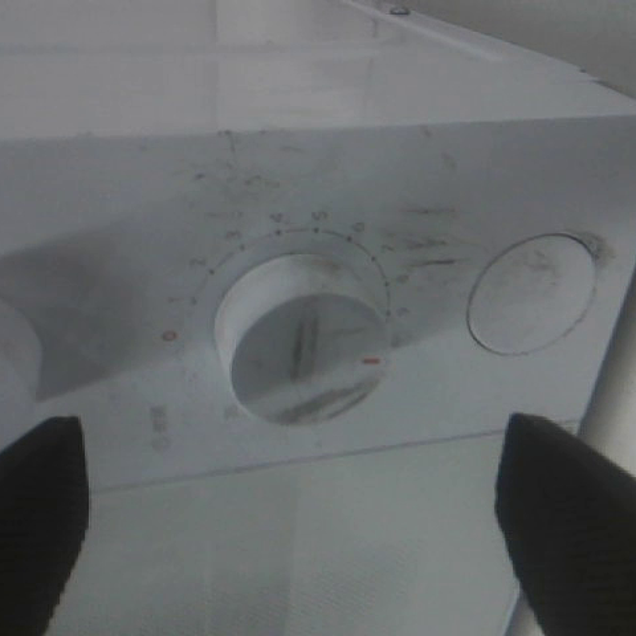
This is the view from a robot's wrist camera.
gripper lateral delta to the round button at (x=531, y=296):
right by 6.2 cm
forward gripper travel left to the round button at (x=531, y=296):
5.3 cm
